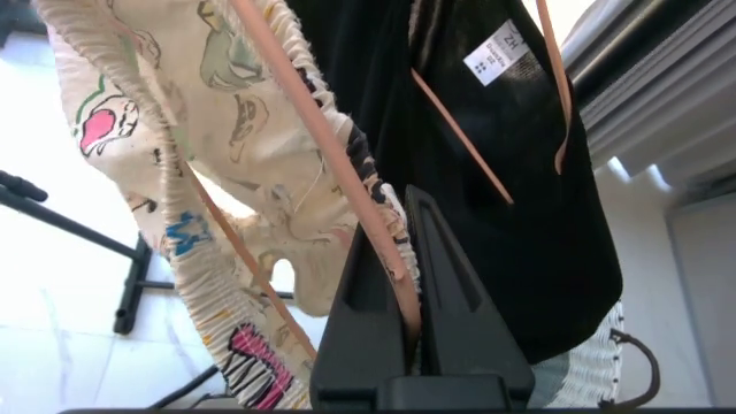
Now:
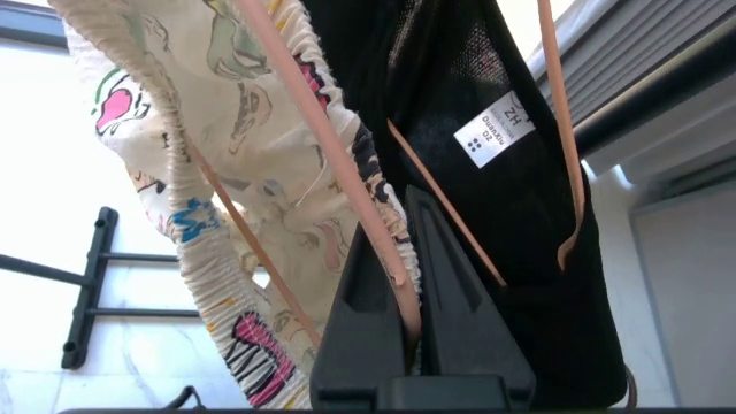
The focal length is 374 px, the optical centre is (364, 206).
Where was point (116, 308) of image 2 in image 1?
[161, 282]
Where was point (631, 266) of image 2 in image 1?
[666, 268]
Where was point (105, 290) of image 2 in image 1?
[152, 264]
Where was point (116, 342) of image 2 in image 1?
[161, 312]
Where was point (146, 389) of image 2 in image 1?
[186, 358]
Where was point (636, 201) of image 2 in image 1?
[673, 202]
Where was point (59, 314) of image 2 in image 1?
[111, 282]
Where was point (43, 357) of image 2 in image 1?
[97, 321]
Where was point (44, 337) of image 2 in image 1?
[99, 304]
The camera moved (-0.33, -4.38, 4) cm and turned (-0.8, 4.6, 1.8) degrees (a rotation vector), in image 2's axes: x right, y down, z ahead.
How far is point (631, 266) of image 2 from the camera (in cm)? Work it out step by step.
Match in image 1: (666, 268)
Lens distortion: small
Without the rotation = (666, 268) rotated by (0.8, -4.6, -1.8) degrees = (620, 251)
Disparity in y = 251 - 266 = -15 px
Pixels from centre = 251 - 206 = 45 px
Depth = (focal length × move down - pixels from centre × move ahead) / disparity = (374 × (-4.38) - 45 × 4) / (-15) = (-1638.12 - 180) / (-15) = -1818.12 / (-15) = 121.2 cm
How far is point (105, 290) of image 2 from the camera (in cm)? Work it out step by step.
Match in image 1: (152, 264)
Lens distortion: small
Without the rotation = (152, 264) rotated by (0.8, -4.6, -1.8) degrees = (113, 269)
Disparity in y = 269 - 290 = -21 px
Pixels from centre = 269 - 206 = 63 px
Depth = (focal length × move down - pixels from centre × move ahead) / disparity = (374 × (-4.38) - 63 × 4) / (-21) = (-1638.12 - 252) / (-21) = -1890.12 / (-21) = 90.0 cm
